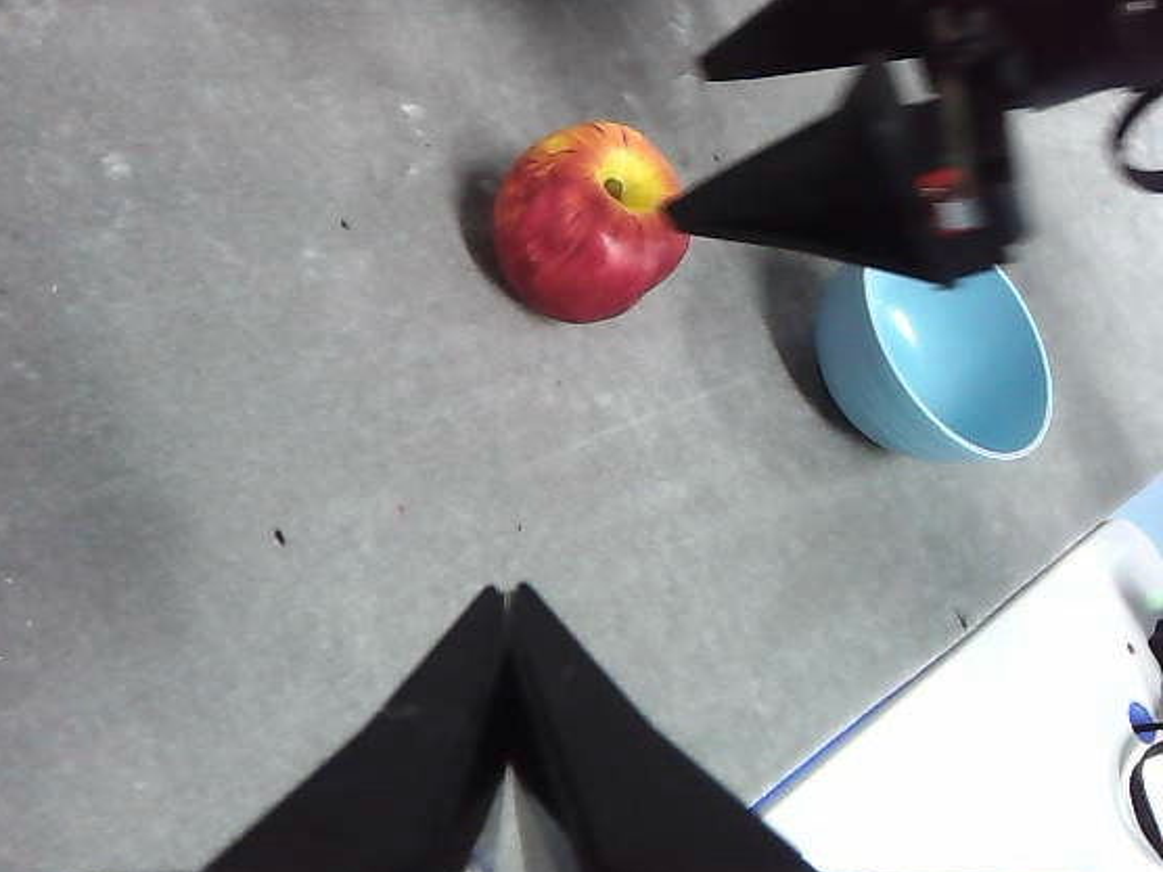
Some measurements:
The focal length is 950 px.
Width-wise, the apple comes in at 8 cm.
Measured from the camera, the apple is 35 cm away.
From the apple at (588, 220) to the bowl at (933, 366) it is 24 cm.
